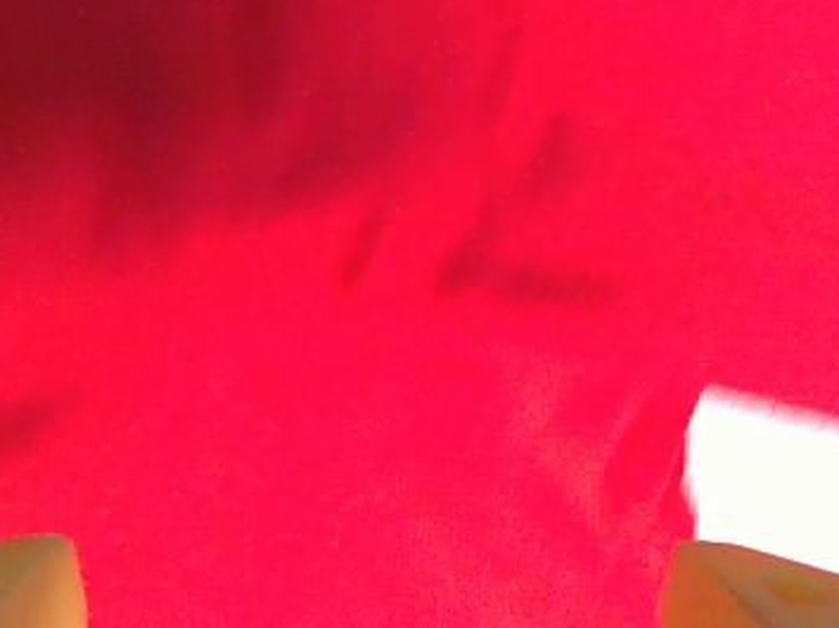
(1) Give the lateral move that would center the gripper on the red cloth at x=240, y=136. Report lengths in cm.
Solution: 2.0 to the left
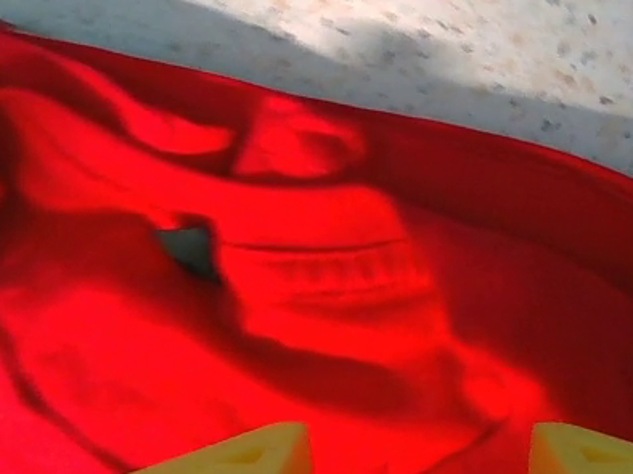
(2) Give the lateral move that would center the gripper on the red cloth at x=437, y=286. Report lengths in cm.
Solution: 0.4 to the right
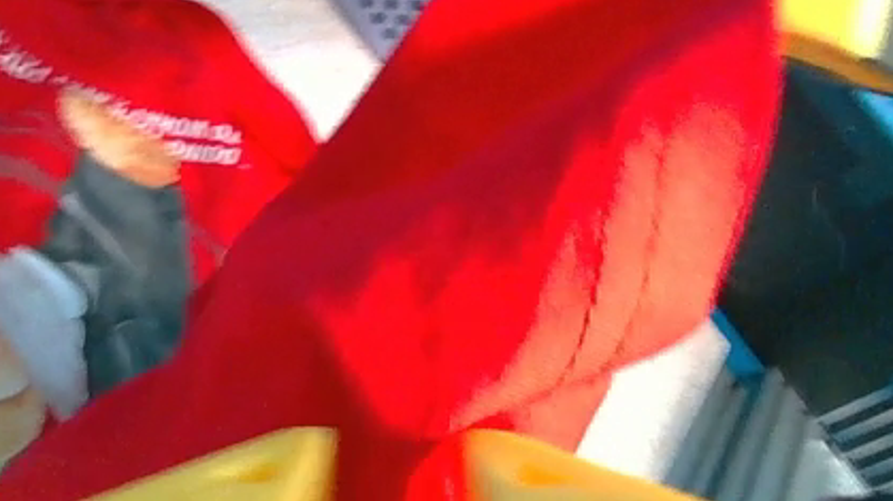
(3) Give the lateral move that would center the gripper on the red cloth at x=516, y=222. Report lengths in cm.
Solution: 1.5 to the right
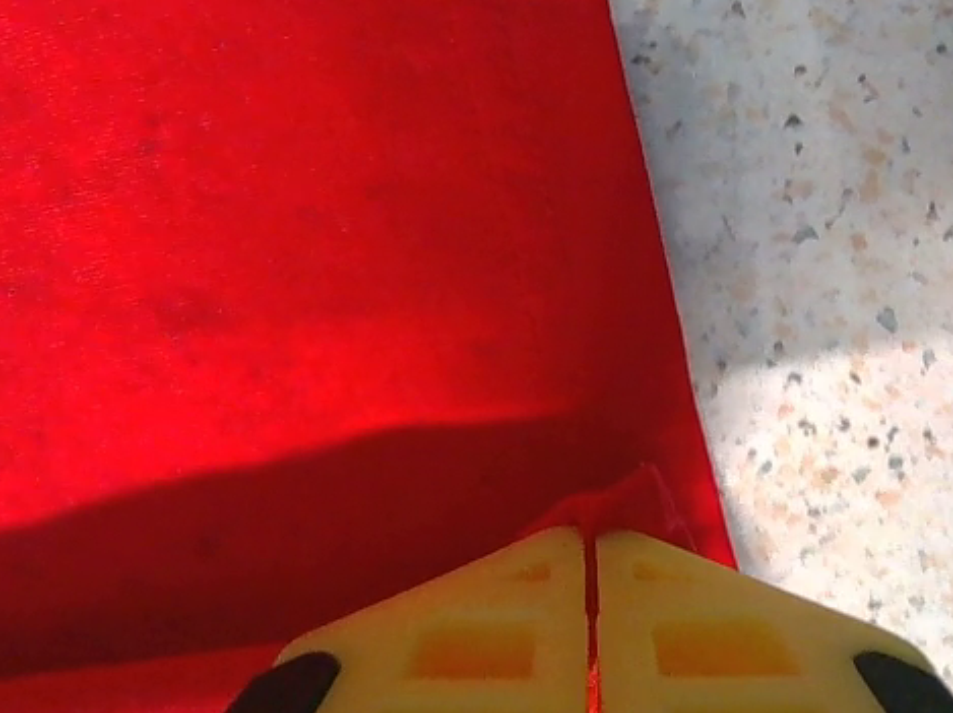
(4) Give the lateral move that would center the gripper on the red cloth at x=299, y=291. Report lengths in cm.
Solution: 4.0 to the left
